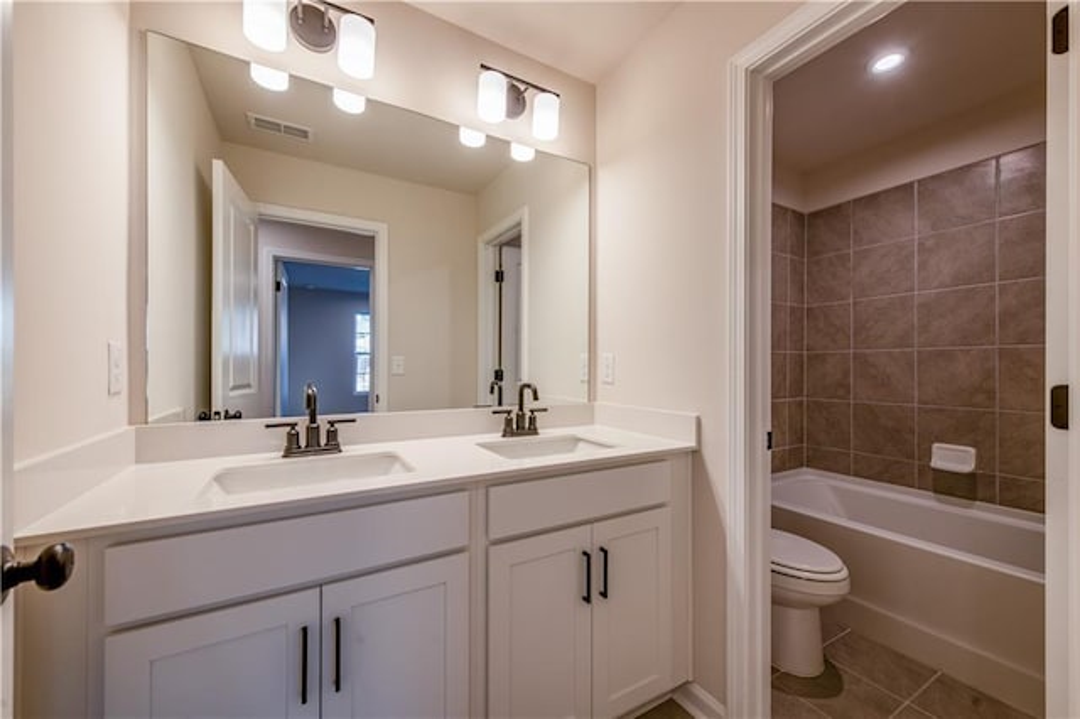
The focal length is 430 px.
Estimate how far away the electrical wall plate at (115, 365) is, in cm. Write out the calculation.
Opposite edges: (115, 341), (115, 396)
Actual span: about 13.7 cm
Span in pixels = 396 - 341 = 55 px
Depth = focal length * actual span / span in pixels = 430 * 13.7 / 55 = 107.1 cm
